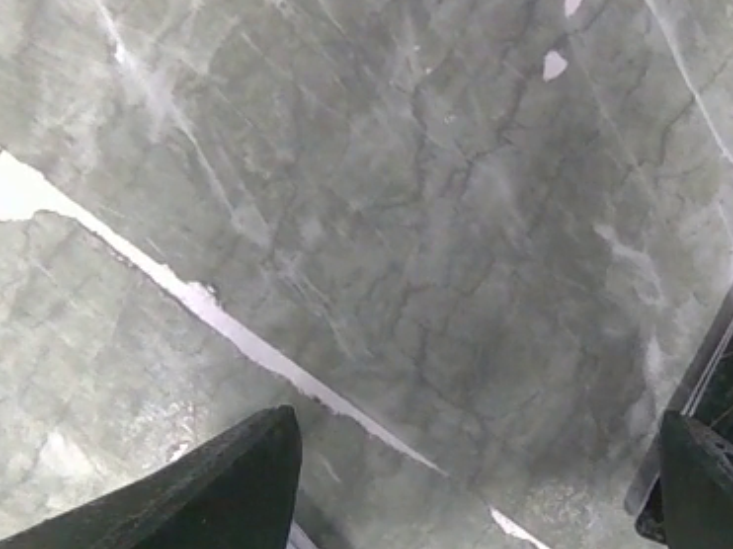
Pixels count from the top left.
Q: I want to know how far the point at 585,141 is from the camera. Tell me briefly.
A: Around 14.4 centimeters.
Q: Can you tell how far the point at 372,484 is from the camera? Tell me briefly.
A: 15.9 centimeters, roughly.
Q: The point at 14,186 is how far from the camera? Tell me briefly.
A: Estimated at 15.1 centimeters.
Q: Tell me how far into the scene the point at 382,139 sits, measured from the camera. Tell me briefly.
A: Roughly 14.6 centimeters.
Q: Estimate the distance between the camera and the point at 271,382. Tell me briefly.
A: Looks like 15.5 centimeters.
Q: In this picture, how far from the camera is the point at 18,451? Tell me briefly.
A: Maybe 16.0 centimeters.
